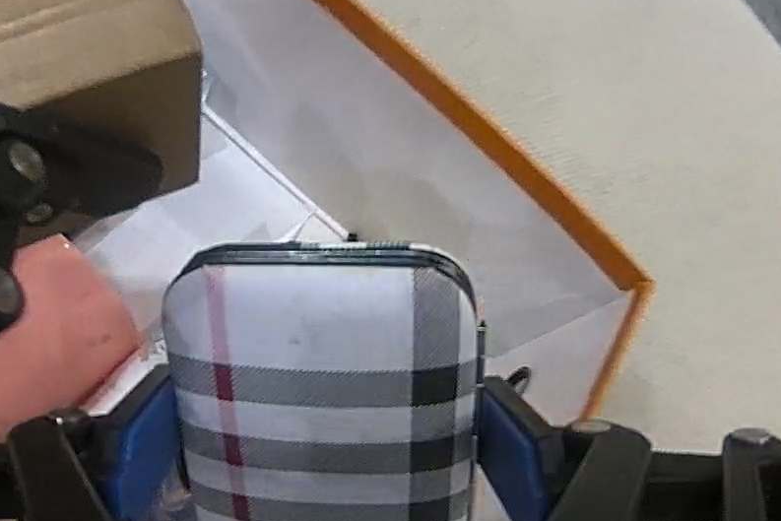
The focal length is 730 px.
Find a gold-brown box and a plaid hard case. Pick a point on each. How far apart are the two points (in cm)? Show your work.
Gold-brown box: at (37, 32), depth ~ 12.7 cm
Plaid hard case: at (333, 417), depth ~ 11.0 cm
Difference across the image ~ 8.6 cm
Depth difference = 12.7 - 11.0 = 1.7 cm
Total distance = sqrt(difference across the image**2 + depth difference**2) = sqrt(8.6**2 + 1.7**2) = 8.8 cm
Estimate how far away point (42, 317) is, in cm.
22.0
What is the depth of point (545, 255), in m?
0.267
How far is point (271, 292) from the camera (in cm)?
10.6
